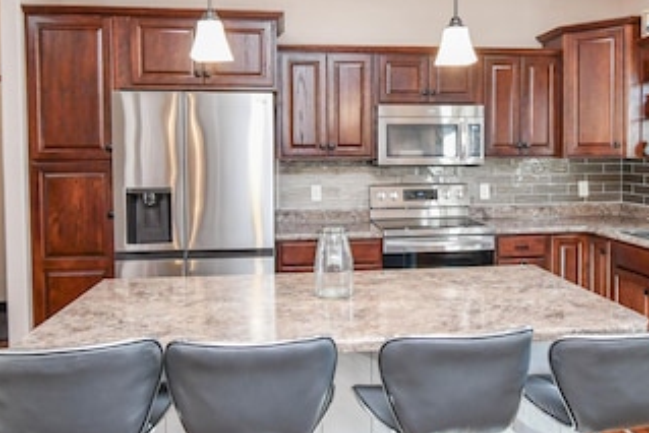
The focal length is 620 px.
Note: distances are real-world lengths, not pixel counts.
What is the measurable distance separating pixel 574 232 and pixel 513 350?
109 inches

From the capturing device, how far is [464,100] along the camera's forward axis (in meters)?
4.20

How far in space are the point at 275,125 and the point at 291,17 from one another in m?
0.88

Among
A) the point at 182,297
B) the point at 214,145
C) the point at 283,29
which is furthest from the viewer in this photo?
the point at 283,29

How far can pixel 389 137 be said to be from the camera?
13.6 ft

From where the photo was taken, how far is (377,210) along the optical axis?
4457 millimetres

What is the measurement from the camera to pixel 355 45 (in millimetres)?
4217

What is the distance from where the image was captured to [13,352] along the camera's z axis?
4.93 feet

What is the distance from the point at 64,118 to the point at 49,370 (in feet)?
8.39

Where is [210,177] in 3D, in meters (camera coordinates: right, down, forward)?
(-0.64, -0.23, 3.61)

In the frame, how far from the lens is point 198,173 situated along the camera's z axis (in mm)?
3596

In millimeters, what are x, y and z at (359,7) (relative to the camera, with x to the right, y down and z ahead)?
(255, -1514, 4370)

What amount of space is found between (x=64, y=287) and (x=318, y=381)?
2.70 meters

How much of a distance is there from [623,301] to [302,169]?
226cm

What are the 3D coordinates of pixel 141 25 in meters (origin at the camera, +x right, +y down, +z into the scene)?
(-1.06, -1.13, 3.65)

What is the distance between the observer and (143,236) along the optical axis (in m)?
3.66

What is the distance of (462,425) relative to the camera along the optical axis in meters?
1.54

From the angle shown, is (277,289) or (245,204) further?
(245,204)

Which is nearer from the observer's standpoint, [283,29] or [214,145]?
[214,145]

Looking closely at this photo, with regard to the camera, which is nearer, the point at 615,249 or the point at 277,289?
the point at 277,289

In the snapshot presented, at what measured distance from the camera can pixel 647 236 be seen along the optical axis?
11.4ft

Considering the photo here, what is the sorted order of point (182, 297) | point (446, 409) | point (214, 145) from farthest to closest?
1. point (214, 145)
2. point (182, 297)
3. point (446, 409)

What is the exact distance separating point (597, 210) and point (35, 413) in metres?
4.13
